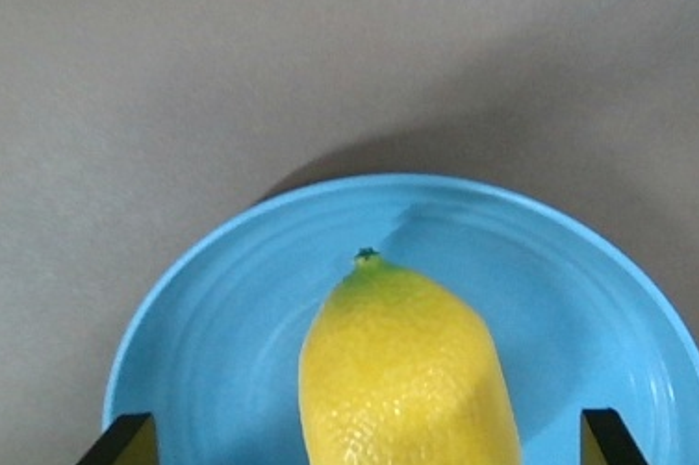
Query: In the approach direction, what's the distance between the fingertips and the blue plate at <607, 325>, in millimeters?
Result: 66 mm
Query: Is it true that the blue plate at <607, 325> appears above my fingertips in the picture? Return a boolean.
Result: True
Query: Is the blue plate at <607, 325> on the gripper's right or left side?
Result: Right
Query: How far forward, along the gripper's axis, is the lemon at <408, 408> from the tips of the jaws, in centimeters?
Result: 1.7 cm
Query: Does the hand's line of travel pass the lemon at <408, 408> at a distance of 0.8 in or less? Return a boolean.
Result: True
